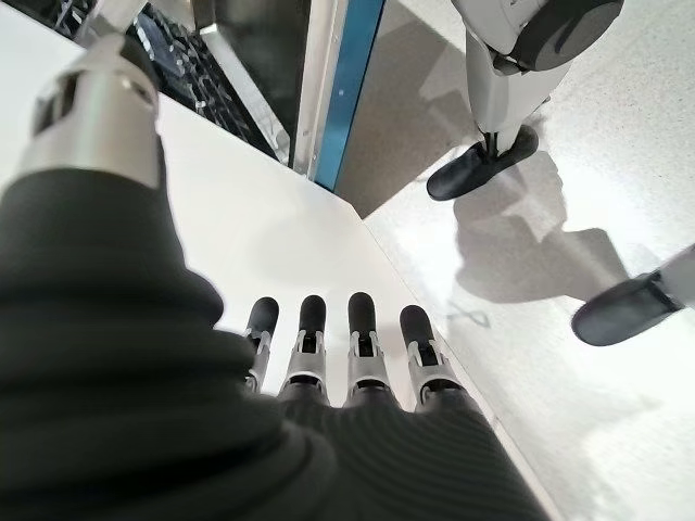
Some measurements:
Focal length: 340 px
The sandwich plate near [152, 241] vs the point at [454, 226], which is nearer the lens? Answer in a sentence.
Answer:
I can't tell, because I don't see any sandwich plate.
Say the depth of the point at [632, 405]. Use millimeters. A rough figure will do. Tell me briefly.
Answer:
Depth: 444 mm.
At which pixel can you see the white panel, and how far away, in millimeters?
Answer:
[282, 250], 300 mm
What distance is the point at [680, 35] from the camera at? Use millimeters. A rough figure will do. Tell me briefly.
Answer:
About 503 mm.
